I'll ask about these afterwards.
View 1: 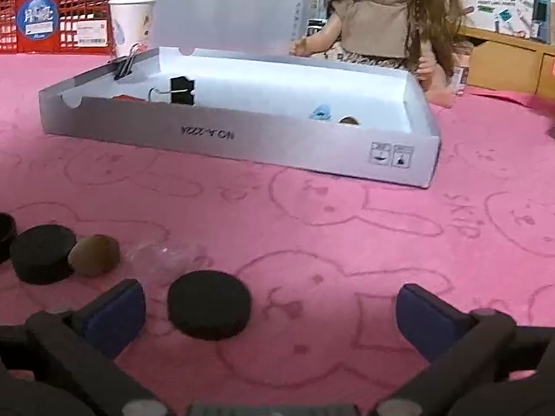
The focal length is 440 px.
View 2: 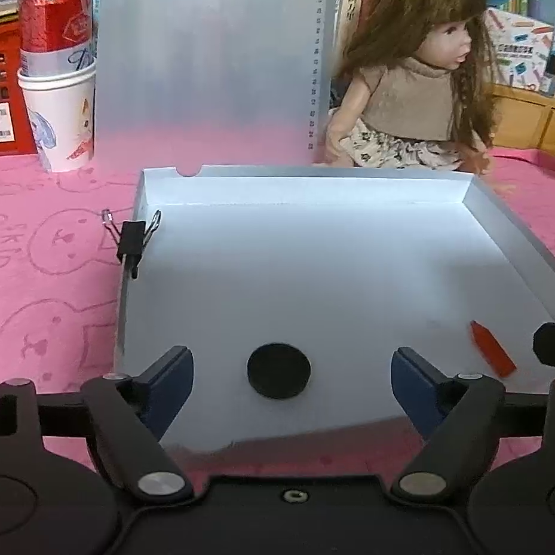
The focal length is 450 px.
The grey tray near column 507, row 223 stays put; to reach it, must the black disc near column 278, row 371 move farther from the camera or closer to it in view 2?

Farther

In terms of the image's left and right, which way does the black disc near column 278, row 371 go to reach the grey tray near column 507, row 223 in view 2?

Right

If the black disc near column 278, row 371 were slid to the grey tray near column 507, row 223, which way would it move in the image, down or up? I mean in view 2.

Up

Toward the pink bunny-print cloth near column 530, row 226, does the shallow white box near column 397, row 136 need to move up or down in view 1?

Down

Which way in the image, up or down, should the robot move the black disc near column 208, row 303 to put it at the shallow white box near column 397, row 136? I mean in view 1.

Up

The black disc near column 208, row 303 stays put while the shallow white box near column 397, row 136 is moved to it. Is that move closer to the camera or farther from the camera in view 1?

Closer

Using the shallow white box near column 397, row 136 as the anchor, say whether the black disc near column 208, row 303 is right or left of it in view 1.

Left

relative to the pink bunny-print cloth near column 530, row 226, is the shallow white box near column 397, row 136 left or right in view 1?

Left

